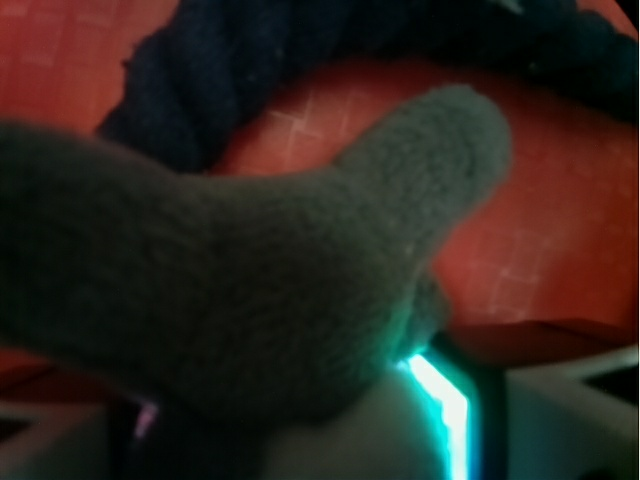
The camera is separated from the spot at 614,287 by 7.0 centimetres.
